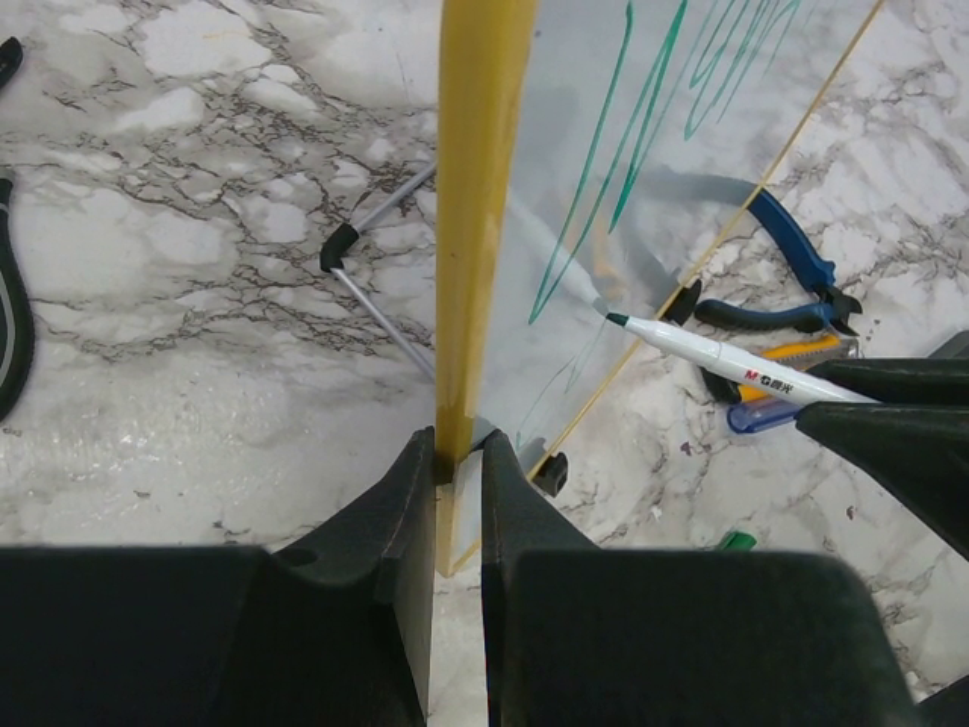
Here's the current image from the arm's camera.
Which way to the white marker at column 721, row 359 from the tool tip, left or right? Answer: right
How far away from the viewer does the white marker at column 721, row 359 sit? Roughly is fine. Answer: 7 in
